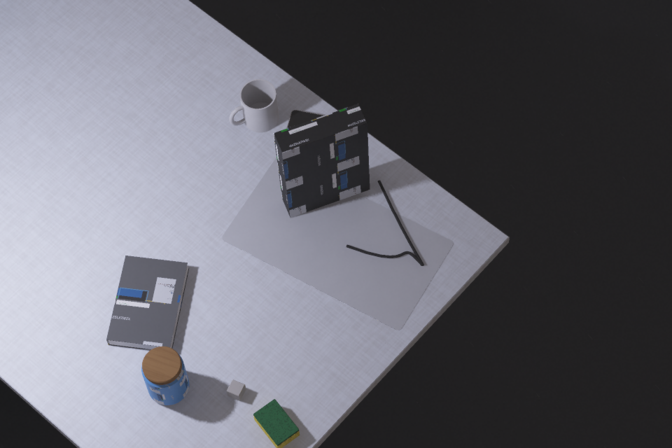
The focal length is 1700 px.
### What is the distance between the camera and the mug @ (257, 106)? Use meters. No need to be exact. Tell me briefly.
3.9 metres, roughly.

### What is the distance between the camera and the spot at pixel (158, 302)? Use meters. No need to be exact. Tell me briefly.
3.6 metres, roughly.

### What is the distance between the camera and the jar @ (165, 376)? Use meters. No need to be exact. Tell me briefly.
3.4 metres, roughly.

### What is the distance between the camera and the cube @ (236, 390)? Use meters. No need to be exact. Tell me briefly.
3.5 metres, roughly.

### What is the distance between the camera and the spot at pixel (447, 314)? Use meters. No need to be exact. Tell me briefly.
4.5 metres, roughly.

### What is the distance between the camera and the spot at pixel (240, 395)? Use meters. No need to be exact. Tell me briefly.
3.5 metres, roughly.

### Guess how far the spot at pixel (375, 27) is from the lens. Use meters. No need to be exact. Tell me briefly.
Around 5.0 metres.

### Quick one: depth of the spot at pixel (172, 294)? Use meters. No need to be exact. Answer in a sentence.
It's 3.6 metres away.

